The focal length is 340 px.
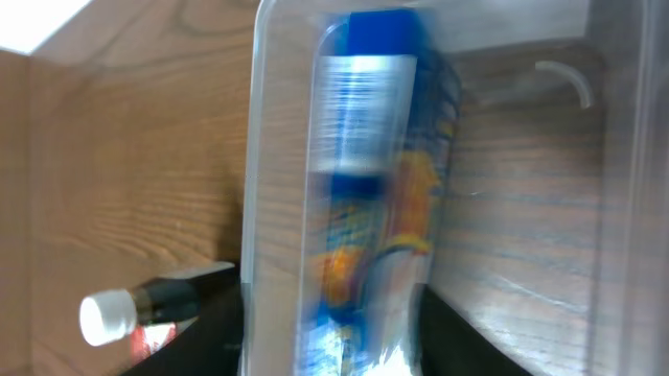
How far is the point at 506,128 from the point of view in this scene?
172 millimetres

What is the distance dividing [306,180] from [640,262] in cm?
18.7

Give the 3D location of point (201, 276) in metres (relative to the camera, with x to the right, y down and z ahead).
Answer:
(-0.097, 0.067, 0.253)

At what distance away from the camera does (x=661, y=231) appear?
0.140 metres

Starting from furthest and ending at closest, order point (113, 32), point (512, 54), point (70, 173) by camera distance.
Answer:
point (70, 173), point (113, 32), point (512, 54)

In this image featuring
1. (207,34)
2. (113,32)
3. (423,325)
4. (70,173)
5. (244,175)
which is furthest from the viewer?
(70,173)

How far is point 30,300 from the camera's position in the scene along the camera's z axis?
0.645 meters

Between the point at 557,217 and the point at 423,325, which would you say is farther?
the point at 557,217

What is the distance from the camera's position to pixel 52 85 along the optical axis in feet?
1.847

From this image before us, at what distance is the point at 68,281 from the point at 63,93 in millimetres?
299

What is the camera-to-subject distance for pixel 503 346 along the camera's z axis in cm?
17.3

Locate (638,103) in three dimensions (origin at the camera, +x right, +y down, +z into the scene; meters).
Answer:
(0.131, -0.035, 0.143)

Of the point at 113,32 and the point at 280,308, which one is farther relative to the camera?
the point at 113,32

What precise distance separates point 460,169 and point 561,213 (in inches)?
2.03

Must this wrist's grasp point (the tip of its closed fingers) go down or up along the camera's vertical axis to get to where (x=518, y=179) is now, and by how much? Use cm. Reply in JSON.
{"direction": "up", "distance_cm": 3.9}

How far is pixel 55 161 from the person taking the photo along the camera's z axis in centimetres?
55.8

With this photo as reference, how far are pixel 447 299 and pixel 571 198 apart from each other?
3.18 inches

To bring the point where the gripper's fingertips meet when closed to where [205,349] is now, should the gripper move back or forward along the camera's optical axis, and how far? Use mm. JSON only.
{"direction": "back", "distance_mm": 27}

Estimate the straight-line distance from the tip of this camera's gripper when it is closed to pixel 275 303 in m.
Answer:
0.188

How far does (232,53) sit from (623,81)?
0.883 feet

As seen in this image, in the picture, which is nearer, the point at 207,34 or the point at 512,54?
the point at 512,54

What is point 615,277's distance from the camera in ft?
0.484

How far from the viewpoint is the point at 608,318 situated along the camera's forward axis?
0.488 feet

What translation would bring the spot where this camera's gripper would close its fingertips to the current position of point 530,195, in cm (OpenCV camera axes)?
(9.8, -3.0, 7.1)

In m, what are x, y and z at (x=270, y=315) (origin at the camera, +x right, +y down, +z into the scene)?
(-0.049, 0.104, 0.271)

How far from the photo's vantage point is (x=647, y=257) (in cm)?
14.2

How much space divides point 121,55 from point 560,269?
0.492 metres
